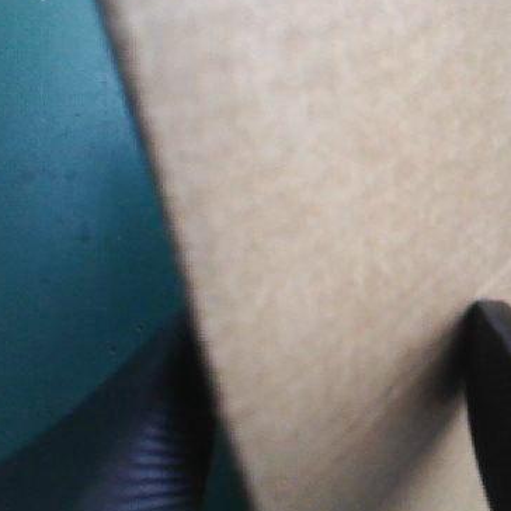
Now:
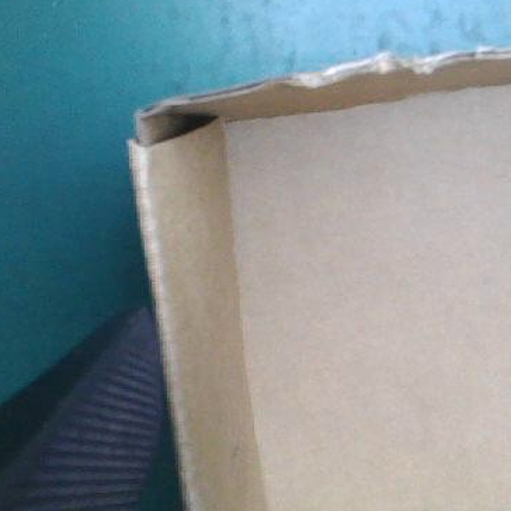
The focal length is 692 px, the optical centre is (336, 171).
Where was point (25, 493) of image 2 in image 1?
on the gripper
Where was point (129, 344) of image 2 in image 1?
on the gripper
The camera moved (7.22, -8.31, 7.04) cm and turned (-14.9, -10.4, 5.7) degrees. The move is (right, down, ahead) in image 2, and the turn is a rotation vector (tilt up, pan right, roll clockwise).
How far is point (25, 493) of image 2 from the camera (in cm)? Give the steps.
In image 1: it moves with the camera, so can't triangulate
Depth by eye ~ 7.2 cm
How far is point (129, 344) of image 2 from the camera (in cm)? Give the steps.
In image 1: it moves with the camera, so can't triangulate
Depth by eye ~ 10.2 cm
